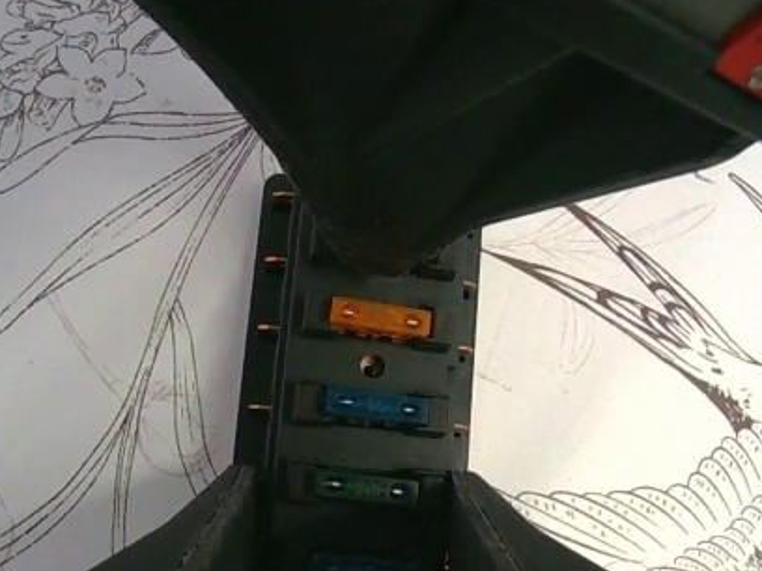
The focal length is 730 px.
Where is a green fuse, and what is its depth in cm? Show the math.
Position in the image: (335, 486)
Edges: (313, 482), (417, 495)
Size in pixels = √((417 - 313)² + (495 - 482)²) = 105 px
True size ≈ 2.0 cm
Depth = focal length × true size / size in pixels = 730 × 2.0 / 105 = 13.9 cm
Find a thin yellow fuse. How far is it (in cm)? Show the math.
Position in the image: (365, 318)
Edges: (329, 312), (431, 327)
Size in pixels = √((431 - 329)² + (327 - 312)²) = 103 px
True size ≈ 2.0 cm
Depth = focal length × true size / size in pixels = 730 × 2.0 / 103 = 14.2 cm
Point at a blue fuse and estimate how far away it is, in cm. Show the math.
Position in the image: (352, 403)
Edges: (323, 401), (429, 414)
Size in pixels = √((429 - 323)² + (414 - 401)²) = 107 px
True size ≈ 2.0 cm
Depth = focal length × true size / size in pixels = 730 × 2.0 / 107 = 13.6 cm
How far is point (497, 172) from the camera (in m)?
0.11
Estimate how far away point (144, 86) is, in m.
0.17
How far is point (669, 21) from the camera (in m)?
0.05
